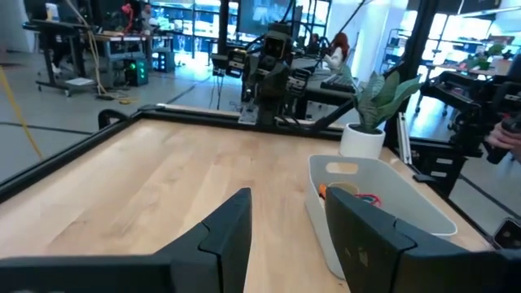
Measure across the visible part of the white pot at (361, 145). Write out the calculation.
True size ≈ 9.2 cm
Edge pixels: (342, 138), (381, 147)
Size in pixels = sqrt((381 - 342)^2 + (147 - 138)^2) = 40 px
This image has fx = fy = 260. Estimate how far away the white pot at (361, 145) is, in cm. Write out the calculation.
Depth = focal length * true size / size in pixels = 260 * 9.2 / 40 = 59.8 cm
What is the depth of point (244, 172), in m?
0.53
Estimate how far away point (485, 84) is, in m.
0.70
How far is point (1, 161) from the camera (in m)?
1.92
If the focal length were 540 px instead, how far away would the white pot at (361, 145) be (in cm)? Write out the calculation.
Depth = focal length * true size / size in pixels = 540 * 9.2 / 40 = 124.2 cm
